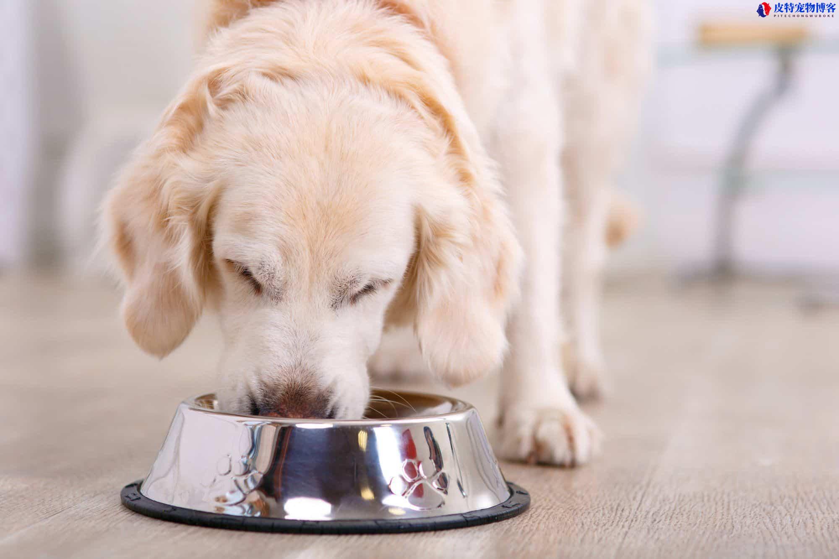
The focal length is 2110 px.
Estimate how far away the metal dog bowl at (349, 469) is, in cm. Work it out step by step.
Edge pixels: (121, 494), (529, 494)
Physical span ~ 22.6 cm
Apparent span = 529 - 121 = 408 px
Distance = focal length * physical span / apparent span = 2110 * 22.6 / 408 = 116.9 cm
